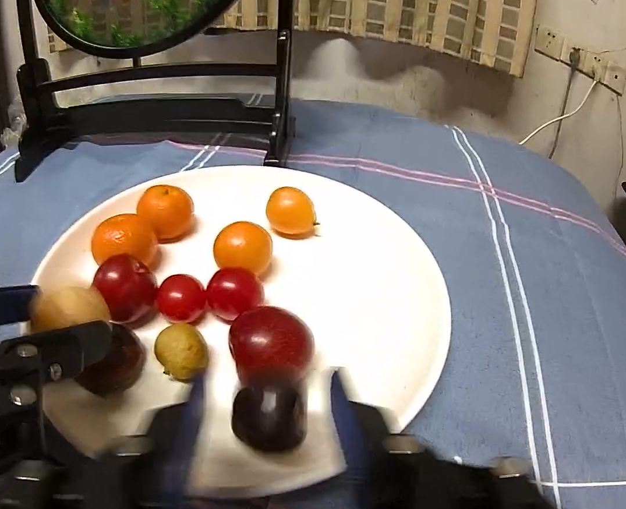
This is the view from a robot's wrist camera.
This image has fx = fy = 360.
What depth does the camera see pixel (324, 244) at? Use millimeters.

263 mm

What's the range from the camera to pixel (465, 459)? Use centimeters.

14.9 cm

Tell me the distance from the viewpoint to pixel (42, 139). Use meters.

0.375 m

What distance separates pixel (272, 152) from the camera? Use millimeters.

340 mm

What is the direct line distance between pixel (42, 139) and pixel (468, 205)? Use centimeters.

53.4 cm

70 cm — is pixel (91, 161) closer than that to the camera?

Yes

